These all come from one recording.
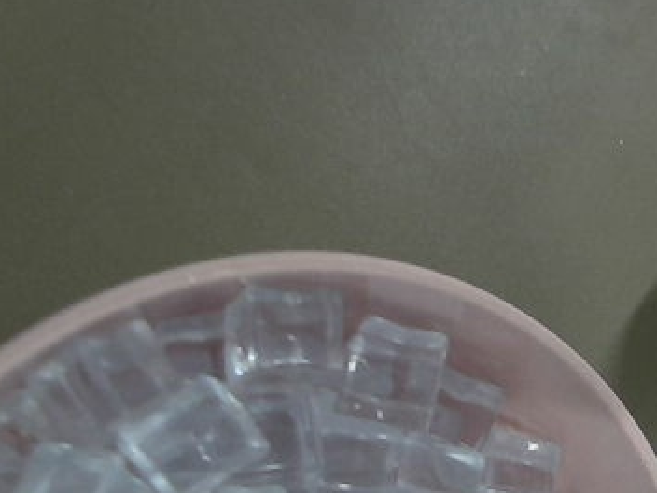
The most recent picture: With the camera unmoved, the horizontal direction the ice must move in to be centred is right.
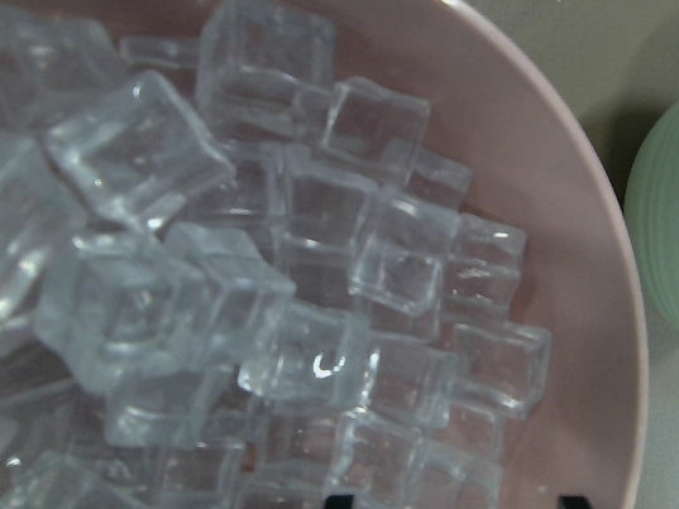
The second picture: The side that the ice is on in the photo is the left.
